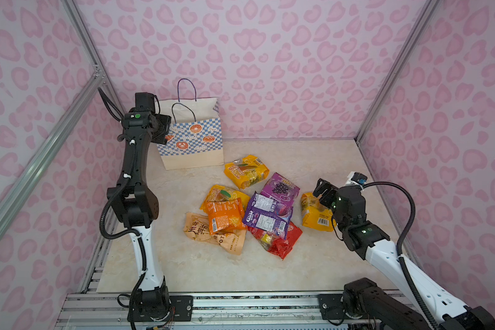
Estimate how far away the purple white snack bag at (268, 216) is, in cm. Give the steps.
Edge pixels: (262, 232), (275, 201)
Actual size ≈ 12.9 cm
Apparent size = √((275 − 262)² + (232 − 201)²) = 34 px
Focal length ≈ 230 px
Depth = focal length × actual size ÷ apparent size = 230 × 12.9 ÷ 34 = 87.3 cm
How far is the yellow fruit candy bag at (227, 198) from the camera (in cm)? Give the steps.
Edge pixels: (205, 198), (249, 198)
Actual size ≈ 18.3 cm
Apparent size = 249 − 205 = 44 px
Depth = focal length × actual size ÷ apparent size = 230 × 18.3 ÷ 44 = 95.7 cm
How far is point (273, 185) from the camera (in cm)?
96.6
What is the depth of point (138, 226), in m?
0.605
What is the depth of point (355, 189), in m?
0.633
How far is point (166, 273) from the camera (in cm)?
82.7
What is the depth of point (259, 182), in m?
1.047
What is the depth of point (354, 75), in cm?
99.7
